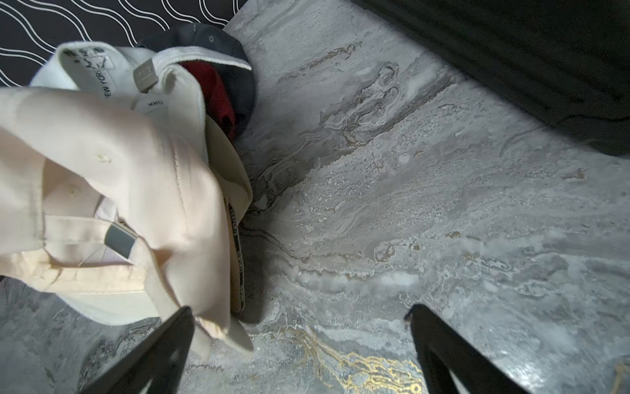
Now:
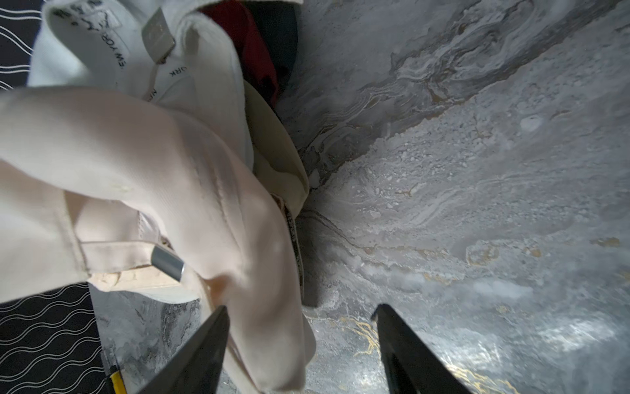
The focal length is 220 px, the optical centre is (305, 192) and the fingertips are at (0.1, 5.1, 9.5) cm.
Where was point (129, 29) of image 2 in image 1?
[121, 70]
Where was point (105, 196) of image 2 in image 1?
[83, 170]
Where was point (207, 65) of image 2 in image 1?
[179, 98]
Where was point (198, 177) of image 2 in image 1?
[162, 151]
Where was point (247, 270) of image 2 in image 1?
[190, 235]
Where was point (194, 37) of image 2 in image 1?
[172, 79]
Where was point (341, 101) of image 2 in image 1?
[286, 142]
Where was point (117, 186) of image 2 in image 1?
[99, 156]
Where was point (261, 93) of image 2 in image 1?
[221, 126]
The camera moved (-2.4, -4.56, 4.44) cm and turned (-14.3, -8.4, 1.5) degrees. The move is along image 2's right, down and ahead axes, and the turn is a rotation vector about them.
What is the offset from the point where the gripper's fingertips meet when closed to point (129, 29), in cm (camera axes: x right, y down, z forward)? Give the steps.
In image 1: (121, 70)
Lens distortion: small, but non-square pixels can throw off triangulation
Depth by eye ≈ 14.9 cm
Right of the camera ≈ -11.9 cm
Down from the camera ≈ -10.3 cm
Offset = (right, down, depth) - fingertips = (-11.9, -10.3, 14.9) - (0.1, 5.1, 9.5) = (-12.0, -15.4, 5.4) cm
Would closing now pinch that exact spot? no
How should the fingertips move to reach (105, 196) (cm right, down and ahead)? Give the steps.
In image 1: (83, 170)
Lens distortion: small
With the camera's turn undone = (83, 170) rotated by (14.3, 8.4, -1.5) degrees = (130, 124)
Shift in y = 124 - 196 = -72 px
Pixels from centre = 124 - 192 = -68 px
Depth = (focal length · move down - pixels from centre · move ahead) / shift = (220 · (-4.56) - (-68) · 4.44) / (-72) = (-1003.2 - (-301.92)) / (-72) = -701.28 / (-72) = 9.7 cm
Right of the camera = (x - centre x) · depth / focal length = (105 - 305) · 9.7 / 220 = -8.8 cm
Down from the camera = (y - centre y) · depth / focal length = (196 - 192) · 9.7 / 220 = 0.2 cm
Offset = (right, down, depth) - fingertips = (-8.8, 0.2, 9.7) - (0.1, 5.1, 9.5) = (-8.9, -4.9, 0.2) cm
Would closing now pinch that exact spot? no
